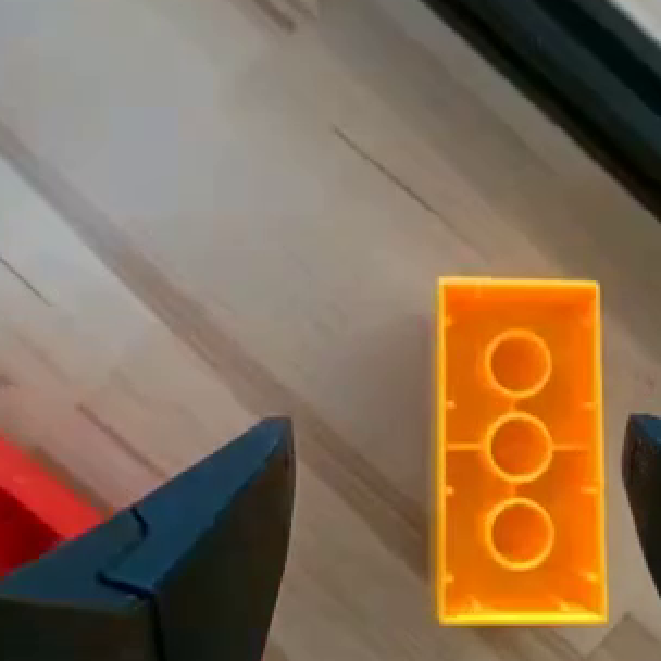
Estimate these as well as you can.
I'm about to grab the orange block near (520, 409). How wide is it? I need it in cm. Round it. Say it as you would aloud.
three centimetres
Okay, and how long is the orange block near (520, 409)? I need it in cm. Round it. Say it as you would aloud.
six centimetres
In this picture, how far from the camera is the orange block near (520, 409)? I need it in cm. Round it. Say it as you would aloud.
fourteen centimetres
